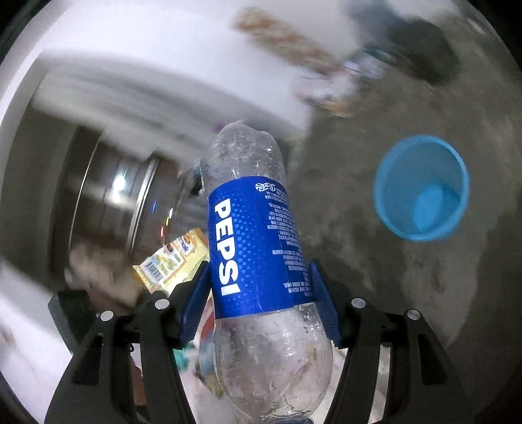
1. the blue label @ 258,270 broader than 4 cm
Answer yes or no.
yes
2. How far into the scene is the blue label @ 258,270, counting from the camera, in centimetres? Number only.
10
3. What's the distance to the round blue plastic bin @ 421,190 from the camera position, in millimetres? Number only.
462
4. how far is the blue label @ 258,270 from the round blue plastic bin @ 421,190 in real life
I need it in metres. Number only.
0.62
